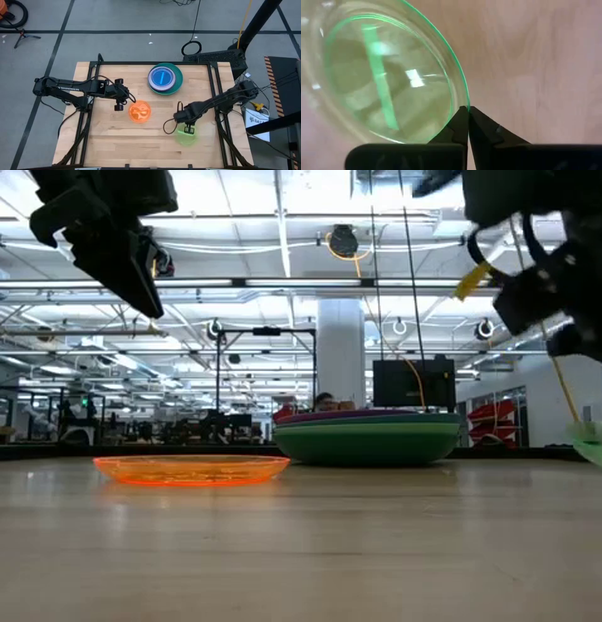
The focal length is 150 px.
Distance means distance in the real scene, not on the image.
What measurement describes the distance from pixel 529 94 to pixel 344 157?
0.24 meters

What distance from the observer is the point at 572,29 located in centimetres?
11.3

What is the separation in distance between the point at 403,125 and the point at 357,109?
0.05 meters

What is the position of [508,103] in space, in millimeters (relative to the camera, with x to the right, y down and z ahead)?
(54, 17, 147)

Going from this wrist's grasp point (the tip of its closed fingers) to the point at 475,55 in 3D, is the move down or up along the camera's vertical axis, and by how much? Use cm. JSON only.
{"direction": "up", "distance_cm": 4.4}

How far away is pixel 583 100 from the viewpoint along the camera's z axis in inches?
5.52

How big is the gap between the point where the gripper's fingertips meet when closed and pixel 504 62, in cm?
5.4

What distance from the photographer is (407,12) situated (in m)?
0.12

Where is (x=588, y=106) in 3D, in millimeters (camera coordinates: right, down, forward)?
(129, 19, 143)

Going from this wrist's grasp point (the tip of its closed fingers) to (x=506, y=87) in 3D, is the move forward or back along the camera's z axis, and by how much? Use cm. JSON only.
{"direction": "forward", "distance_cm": 3.0}

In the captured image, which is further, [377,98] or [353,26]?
[377,98]

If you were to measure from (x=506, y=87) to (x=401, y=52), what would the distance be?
0.10m

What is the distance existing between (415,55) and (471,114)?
0.07 metres

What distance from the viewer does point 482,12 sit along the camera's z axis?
0.11 metres

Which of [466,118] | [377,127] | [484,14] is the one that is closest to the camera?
[466,118]

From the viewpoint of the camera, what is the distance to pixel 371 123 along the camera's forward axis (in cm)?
17.0

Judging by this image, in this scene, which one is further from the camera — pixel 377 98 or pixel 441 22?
pixel 377 98

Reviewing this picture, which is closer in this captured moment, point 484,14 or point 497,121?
point 484,14

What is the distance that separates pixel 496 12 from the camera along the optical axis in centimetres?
11.1

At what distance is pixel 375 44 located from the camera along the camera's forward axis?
13.0 cm

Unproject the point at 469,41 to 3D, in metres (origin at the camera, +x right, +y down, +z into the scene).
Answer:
(0.014, -0.035, 0.121)

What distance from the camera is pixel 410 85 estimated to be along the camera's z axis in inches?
5.66

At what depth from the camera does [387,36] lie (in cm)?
12.7

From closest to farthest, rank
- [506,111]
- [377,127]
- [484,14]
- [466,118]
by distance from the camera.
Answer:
[466,118]
[484,14]
[506,111]
[377,127]

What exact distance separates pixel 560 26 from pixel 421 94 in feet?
0.42

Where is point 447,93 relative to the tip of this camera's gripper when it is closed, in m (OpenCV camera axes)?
(-0.015, -0.011, 0.035)

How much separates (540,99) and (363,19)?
170 mm
